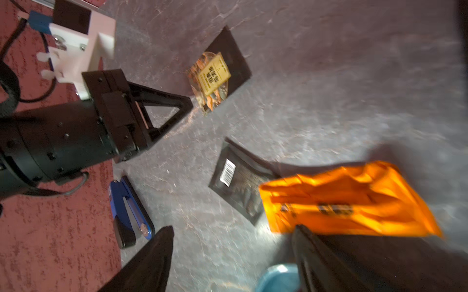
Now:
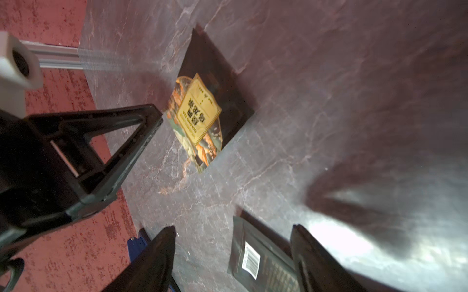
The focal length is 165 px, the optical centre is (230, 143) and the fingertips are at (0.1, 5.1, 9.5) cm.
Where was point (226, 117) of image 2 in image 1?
[232, 80]
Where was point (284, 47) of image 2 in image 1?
[270, 50]
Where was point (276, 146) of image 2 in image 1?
[257, 99]
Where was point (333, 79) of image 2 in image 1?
[288, 68]
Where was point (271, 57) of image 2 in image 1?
[263, 53]
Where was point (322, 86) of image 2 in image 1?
[283, 71]
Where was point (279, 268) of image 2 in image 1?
[245, 171]
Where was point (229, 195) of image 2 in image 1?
[221, 131]
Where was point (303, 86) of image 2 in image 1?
[275, 69]
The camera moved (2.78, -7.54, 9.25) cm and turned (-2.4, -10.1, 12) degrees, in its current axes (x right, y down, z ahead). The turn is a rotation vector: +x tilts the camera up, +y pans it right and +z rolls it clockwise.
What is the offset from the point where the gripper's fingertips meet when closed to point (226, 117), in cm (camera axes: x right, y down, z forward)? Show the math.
Match in image 1: (232, 80)
Lens distortion: small, but non-square pixels can throw off triangulation
Depth ~ 13.0 cm
Right of the camera = (x - centre x) * depth / focal length = (226 - 230) * 13.0 / 165 = -0.3 cm
Down from the camera = (y - centre y) * depth / focal length = (117 - 143) * 13.0 / 165 = -2.0 cm
Offset = (right, down, depth) - fingertips = (-0.3, -2.0, 13.0) - (0.1, 5.1, 9.5) = (-0.4, -7.1, 3.5) cm
Would the fingertips close on that exact spot? no
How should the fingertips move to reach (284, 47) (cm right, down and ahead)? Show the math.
Match in image 1: (270, 50)
Lens distortion: small, but non-square pixels can throw off triangulation
Depth ~ 9.4 cm
Right of the camera ~ 3.1 cm
Down from the camera ~ -5.1 cm
Offset = (right, down, depth) - fingertips = (3.1, -5.1, 9.4) - (0.1, 5.1, 9.5) = (3.0, -10.2, -0.1) cm
Would the fingertips close on that exact spot? no
